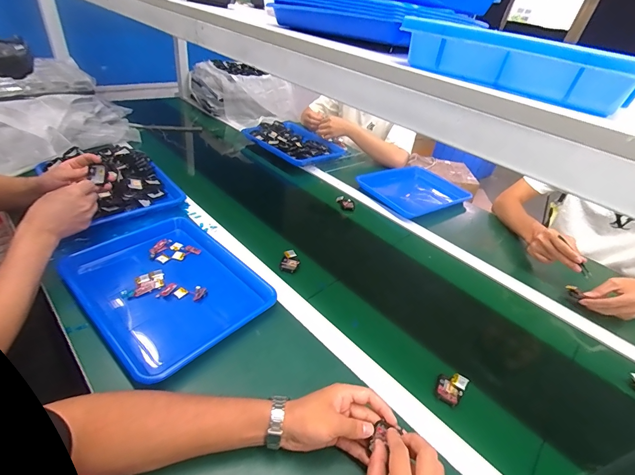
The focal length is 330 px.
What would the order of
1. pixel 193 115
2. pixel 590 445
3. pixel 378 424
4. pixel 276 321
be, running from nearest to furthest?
pixel 378 424
pixel 276 321
pixel 590 445
pixel 193 115

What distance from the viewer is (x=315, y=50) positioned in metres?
0.419

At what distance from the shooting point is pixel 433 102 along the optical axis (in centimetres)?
33.2

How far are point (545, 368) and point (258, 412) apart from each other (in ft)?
3.379

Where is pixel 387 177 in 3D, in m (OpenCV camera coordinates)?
(0.237, -0.204, 1.111)

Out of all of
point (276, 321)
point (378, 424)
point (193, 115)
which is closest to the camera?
point (378, 424)

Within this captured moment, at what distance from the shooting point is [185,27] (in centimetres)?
58.3

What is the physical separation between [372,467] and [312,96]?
4.306ft

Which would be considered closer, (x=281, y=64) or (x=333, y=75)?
(x=333, y=75)

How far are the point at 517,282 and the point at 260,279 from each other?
0.564m

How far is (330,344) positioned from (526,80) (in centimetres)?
44.9

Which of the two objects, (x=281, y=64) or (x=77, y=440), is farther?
(x=281, y=64)

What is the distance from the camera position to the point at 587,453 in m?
0.883

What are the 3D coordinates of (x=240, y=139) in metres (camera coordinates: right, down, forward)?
(-0.322, -0.409, 1.361)

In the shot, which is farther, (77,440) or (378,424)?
(378,424)

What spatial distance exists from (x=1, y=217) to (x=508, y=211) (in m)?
1.807

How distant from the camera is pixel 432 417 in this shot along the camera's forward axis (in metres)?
0.479

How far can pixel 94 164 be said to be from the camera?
62.4cm

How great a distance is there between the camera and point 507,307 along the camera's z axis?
31.07 inches

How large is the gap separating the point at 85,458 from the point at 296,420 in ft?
0.722

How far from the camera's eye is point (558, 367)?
1.002 m

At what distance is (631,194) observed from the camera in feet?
0.821

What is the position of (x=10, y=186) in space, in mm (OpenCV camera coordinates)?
(-606, -100, 646)
